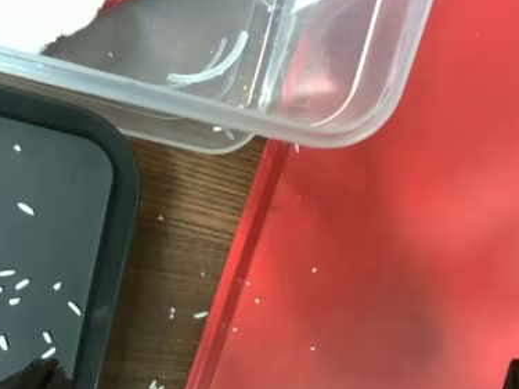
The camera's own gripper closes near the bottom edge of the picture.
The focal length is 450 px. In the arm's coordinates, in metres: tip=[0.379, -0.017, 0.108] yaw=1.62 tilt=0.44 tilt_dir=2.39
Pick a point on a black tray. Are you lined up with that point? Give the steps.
Black tray: at (68, 175)
Spot straight below the gripper: (204, 258)
Offset right in the picture: about -0.053 m
Offset up in the picture: about 0.039 m
Picture right, in the arm's axes = (cos(yaw), sin(yaw)) = (cos(1.62), sin(1.62)) = (-0.049, 0.999)
Picture up, in the arm's axes = (-sin(yaw), cos(yaw)) = (-0.999, -0.049)
Move = offset right * picture right + offset up * picture up = -0.053 * (-0.049, 0.999) + 0.039 * (-0.999, -0.049) = (-0.036, -0.055) m
New position = tip + move = (0.379, -0.017) + (-0.036, -0.055) = (0.343, -0.072) m
Length of the move = sqrt((-0.036)^2 + (-0.055)^2) = 0.066 m
Lined up (within 0.02 m)? 0.066 >= 0.02, so no
